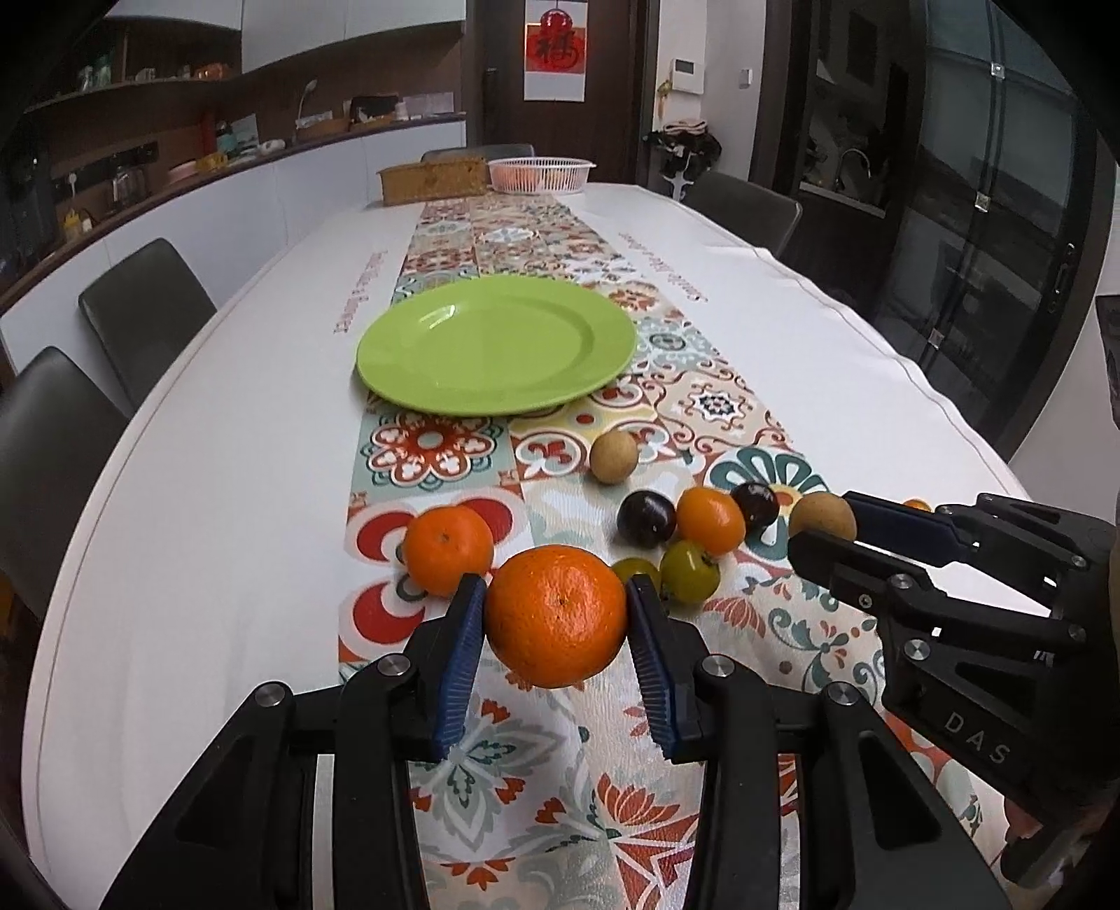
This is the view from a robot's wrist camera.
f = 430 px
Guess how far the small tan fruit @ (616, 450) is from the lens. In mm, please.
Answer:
227
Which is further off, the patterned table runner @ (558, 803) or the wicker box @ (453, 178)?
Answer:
wicker box
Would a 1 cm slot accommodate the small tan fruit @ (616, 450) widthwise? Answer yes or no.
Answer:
no
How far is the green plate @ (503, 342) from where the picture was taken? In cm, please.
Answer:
34
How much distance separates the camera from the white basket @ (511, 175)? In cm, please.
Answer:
84
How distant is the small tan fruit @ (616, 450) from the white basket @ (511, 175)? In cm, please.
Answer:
94
